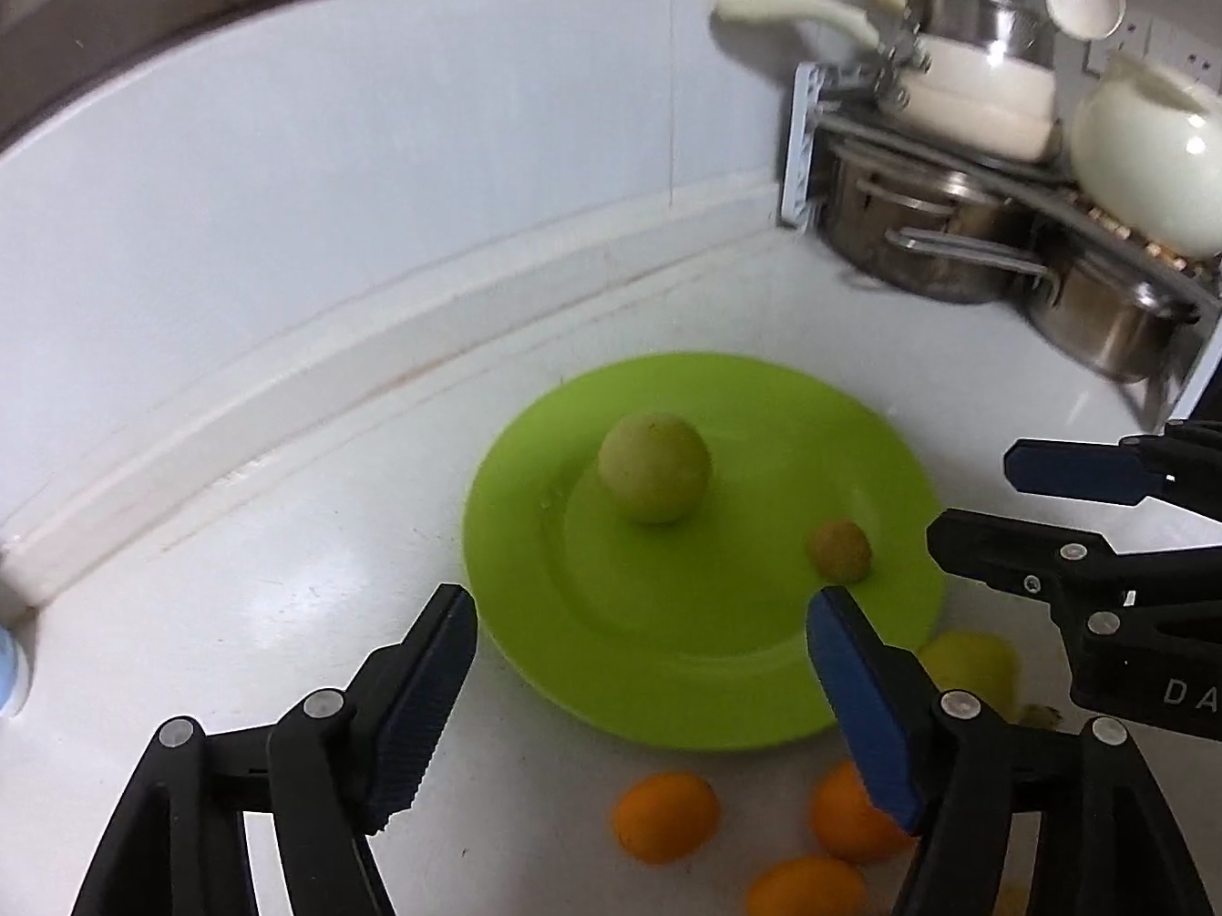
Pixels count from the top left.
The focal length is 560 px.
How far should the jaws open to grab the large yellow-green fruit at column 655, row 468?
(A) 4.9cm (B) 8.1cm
A
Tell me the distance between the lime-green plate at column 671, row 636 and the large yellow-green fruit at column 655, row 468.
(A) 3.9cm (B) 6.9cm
B
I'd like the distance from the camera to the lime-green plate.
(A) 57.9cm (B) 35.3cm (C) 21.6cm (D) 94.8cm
C
